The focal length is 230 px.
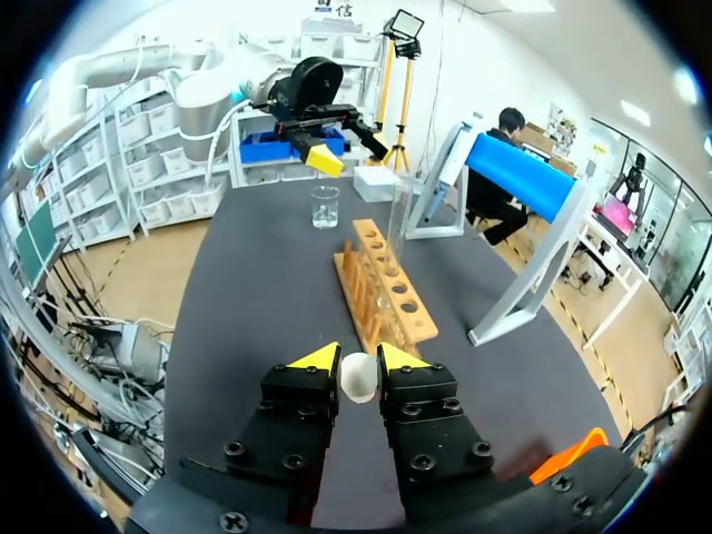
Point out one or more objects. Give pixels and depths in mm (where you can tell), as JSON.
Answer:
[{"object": "small white stopper", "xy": [359, 377], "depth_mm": 91}, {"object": "glass beaker", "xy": [324, 206]}, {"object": "white box", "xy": [375, 181], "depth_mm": 621}, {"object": "rack", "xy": [384, 292]}]

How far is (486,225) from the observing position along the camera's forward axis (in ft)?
7.371

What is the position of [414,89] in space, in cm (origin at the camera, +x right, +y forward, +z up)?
(57.6, 199.1, 183.6)

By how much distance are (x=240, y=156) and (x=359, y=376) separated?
6.415ft

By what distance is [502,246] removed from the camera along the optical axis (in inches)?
77.89

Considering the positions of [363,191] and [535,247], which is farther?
[535,247]

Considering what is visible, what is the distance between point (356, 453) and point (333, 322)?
195 millimetres

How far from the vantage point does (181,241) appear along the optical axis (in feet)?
5.394

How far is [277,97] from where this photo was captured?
0.261 metres

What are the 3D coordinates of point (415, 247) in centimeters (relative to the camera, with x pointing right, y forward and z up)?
(12.0, 50.5, 2.8)

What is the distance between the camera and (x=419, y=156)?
2545 mm

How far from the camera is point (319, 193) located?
20.18 inches

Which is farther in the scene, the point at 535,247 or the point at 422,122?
the point at 422,122

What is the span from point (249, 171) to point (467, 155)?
2088mm

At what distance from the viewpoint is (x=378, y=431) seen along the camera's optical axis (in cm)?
22.3

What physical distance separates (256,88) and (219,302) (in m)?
0.351

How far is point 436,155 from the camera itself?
8.456 feet

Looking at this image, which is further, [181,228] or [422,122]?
[422,122]
